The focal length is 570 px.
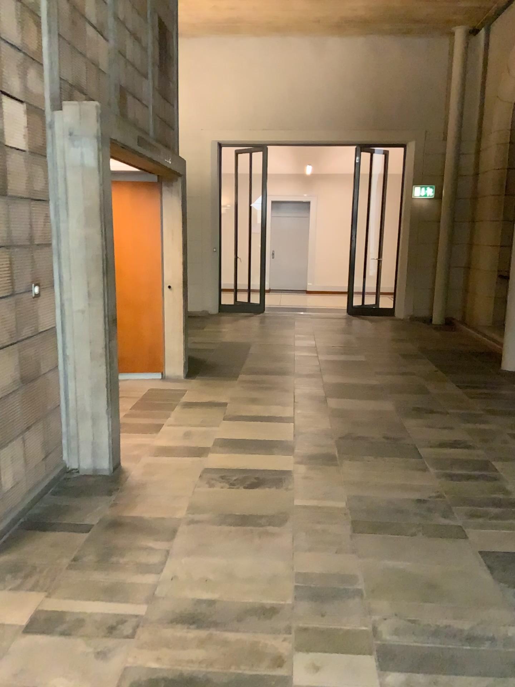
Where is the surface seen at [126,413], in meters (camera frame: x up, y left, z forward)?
(-0.65, 1.09, 4.77)

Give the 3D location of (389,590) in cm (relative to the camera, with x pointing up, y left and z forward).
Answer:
(-111, -58, 249)

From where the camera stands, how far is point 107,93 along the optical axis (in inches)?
167

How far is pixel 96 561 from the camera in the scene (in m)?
2.68

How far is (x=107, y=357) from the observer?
11.6 ft

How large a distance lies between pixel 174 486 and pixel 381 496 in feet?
4.07

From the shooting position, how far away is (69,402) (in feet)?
11.9

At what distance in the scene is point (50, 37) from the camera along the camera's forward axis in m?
3.29

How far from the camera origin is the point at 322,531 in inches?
117

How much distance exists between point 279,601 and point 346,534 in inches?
26.0

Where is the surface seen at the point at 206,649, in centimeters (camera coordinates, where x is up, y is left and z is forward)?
(-116, 19, 212)

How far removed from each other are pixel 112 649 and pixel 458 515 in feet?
6.41

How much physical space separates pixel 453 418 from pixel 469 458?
875mm

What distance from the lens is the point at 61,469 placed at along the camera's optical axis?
3643mm

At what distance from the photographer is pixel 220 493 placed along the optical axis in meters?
3.38

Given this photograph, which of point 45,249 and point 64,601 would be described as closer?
point 64,601

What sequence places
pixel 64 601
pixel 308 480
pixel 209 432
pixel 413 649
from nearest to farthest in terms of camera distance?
pixel 413 649
pixel 64 601
pixel 308 480
pixel 209 432

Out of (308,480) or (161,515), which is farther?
(308,480)

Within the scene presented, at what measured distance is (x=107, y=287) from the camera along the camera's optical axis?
3480 millimetres

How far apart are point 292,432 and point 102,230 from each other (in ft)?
6.81

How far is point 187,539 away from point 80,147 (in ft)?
7.47

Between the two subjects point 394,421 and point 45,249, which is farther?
point 394,421

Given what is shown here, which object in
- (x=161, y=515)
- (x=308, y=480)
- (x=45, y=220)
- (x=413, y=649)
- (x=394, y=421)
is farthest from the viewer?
(x=394, y=421)
